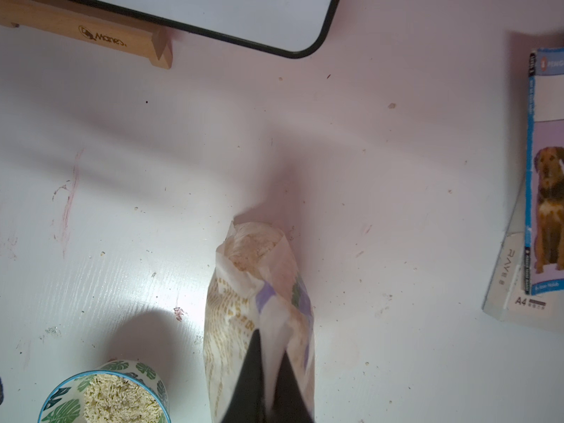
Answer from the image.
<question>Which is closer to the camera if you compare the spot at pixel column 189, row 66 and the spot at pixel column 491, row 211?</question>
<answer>spot at pixel column 189, row 66</answer>
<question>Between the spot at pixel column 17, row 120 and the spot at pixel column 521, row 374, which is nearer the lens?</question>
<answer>spot at pixel column 17, row 120</answer>
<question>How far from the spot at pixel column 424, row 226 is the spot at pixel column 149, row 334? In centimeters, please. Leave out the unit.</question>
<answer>32.9</answer>
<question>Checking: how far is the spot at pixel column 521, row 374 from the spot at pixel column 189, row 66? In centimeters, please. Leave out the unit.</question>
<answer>50.4</answer>
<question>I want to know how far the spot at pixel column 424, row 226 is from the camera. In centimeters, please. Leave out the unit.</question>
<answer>28.0</answer>
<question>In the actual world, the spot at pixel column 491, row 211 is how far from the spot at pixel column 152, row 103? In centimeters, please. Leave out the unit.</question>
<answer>38.6</answer>
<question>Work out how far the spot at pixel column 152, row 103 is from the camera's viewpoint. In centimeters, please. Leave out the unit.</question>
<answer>23.4</answer>
